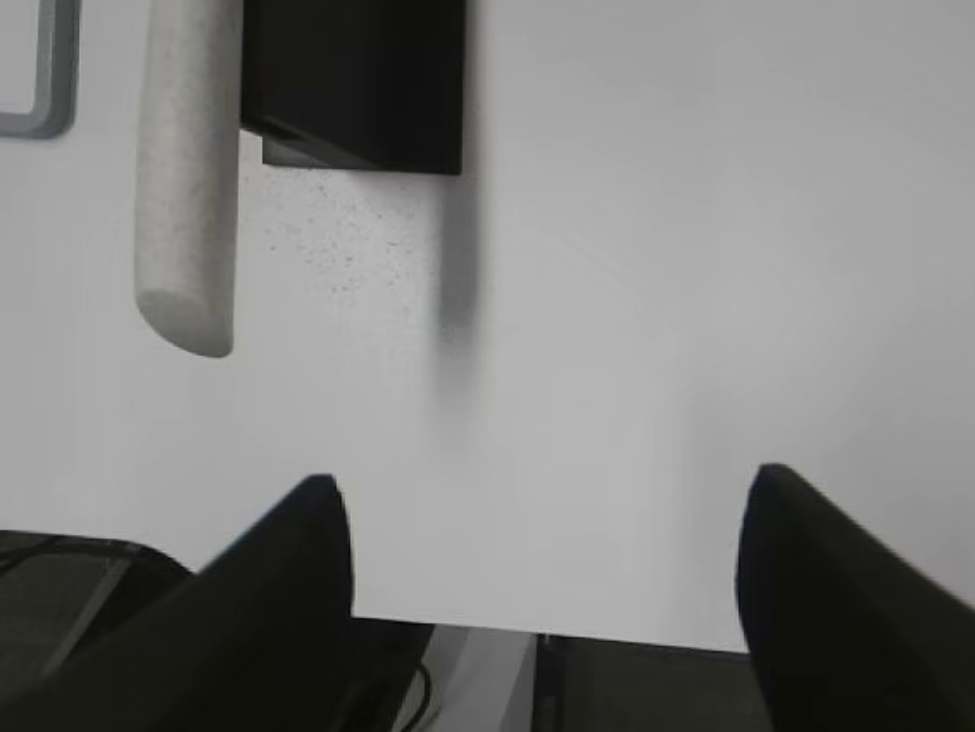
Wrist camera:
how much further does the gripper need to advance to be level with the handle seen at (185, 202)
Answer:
Close to 0.091 m.
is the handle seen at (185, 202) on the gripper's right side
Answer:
Nope.
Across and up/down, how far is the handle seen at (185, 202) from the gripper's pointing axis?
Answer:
It's 0.079 m to the left and 0.026 m up in the gripper's frame.
